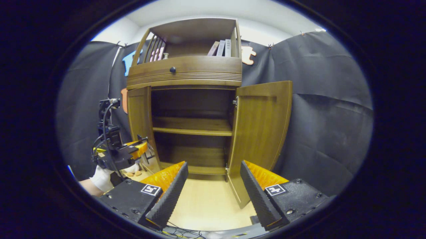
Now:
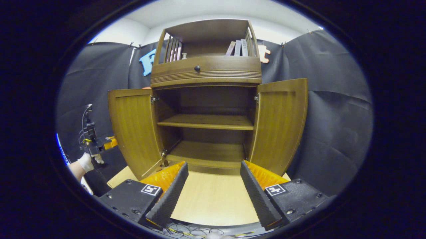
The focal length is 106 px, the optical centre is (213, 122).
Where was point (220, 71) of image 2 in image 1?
[197, 72]
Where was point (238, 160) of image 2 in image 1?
[219, 166]
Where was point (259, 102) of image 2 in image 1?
[237, 106]
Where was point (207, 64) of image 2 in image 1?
[183, 65]
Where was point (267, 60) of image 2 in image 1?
[251, 62]
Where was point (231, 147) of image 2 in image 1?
[210, 153]
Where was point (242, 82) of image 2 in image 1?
[220, 84]
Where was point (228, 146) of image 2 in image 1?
[208, 150]
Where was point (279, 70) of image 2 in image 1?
[263, 73]
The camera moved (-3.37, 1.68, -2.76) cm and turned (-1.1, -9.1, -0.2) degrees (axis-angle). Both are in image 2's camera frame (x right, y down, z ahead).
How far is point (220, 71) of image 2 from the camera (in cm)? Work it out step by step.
In image 1: (197, 72)
Lens distortion: too large to triangulate
Estimated depth ≈ 41.3 cm
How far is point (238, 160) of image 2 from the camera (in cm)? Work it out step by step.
In image 1: (219, 166)
Lens distortion: too large to triangulate
Estimated depth ≈ 63.5 cm
